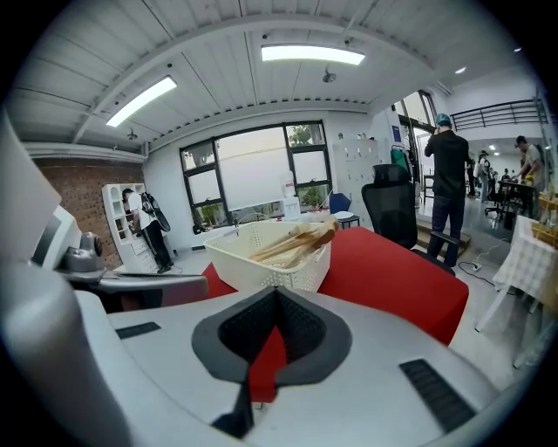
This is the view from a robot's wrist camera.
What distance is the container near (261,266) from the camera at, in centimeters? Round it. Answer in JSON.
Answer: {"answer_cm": 23}
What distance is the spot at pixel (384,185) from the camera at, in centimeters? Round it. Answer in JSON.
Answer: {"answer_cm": 83}
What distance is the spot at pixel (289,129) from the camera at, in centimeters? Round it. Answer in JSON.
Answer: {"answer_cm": 273}
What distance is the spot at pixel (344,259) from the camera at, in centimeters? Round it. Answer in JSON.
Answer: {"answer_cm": 43}
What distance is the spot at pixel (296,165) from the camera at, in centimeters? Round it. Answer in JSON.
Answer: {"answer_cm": 295}
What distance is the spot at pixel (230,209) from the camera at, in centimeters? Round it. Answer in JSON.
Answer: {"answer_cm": 312}
